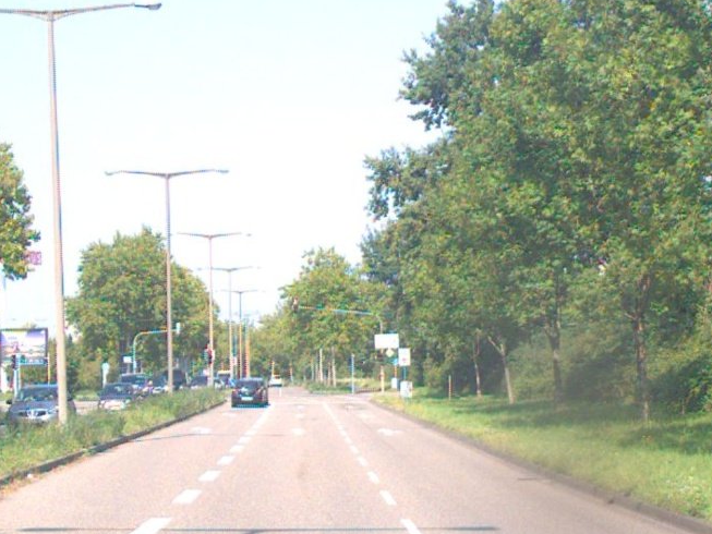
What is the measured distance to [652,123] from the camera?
2867 centimetres

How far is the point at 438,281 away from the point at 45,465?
1231 inches

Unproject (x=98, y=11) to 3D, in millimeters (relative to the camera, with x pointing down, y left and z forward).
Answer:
(-5763, 6102, 42257)

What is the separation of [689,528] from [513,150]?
24483mm

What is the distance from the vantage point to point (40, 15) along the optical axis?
138ft

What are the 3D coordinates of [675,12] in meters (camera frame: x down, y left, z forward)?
(-4.15, -5.50, 30.46)

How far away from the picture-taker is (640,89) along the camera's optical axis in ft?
97.3

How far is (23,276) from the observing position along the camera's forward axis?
6929cm

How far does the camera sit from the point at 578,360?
235 ft

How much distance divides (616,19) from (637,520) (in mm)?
11986

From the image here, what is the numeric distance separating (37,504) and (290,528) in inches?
209

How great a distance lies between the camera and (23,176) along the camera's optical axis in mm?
70662

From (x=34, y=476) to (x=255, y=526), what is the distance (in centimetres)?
1091

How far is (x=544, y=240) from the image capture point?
152ft

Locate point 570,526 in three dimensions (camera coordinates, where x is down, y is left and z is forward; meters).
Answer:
(2.85, -2.48, 20.09)

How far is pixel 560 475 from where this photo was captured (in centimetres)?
3001

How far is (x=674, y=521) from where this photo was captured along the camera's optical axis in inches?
808
